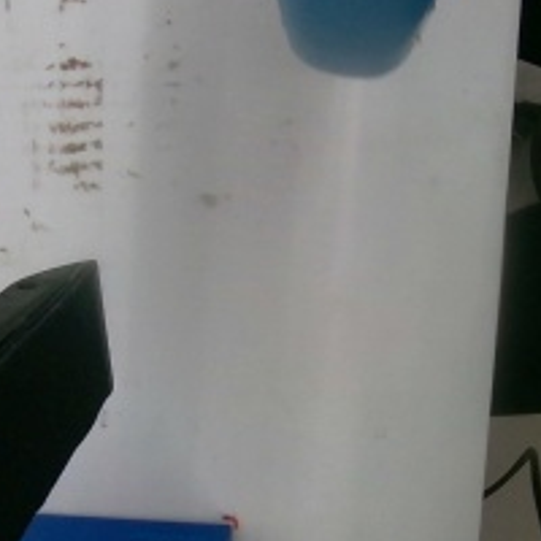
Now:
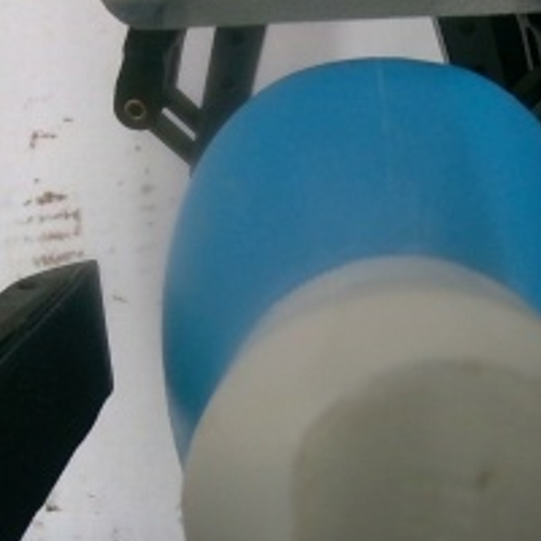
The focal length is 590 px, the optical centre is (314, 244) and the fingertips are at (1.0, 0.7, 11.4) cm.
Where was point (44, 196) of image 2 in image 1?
[68, 61]
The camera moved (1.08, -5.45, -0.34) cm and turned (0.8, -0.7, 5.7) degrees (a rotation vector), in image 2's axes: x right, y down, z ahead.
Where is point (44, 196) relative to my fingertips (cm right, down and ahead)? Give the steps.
Match in image 1: (68, 61)
Lens distortion: small
Corrected for the turn = (68, 61) rotated by (-0.8, 0.7, -5.7) degrees = (61, 96)
Shift in y = 96 - 196 = -100 px
Pixels from centre = 96 - 244 = -148 px
Depth = (focal length · move down - pixels from centre · move ahead) / shift = (590 · (-5.45) - (-148) · (-0.34)) / (-100) = (-3215.5 - 50.32) / (-100) = -3265.82 / (-100) = 32.7 cm
Right of the camera = (x - centre x) · depth / focal length = (44 - 314) · 32.7 / 590 = -15.0 cm
Down from the camera = (y - centre y) · depth / focal length = (196 - 244) · 32.7 / 590 = -2.7 cm
From the fingertips = (right, down, depth) - fingertips = (-15.0, -2.7, 32.7) - (1.0, 0.7, 11.4) = (-16.0, -3.4, 21.3) cm
Would the fingertips close on that exact spot? no
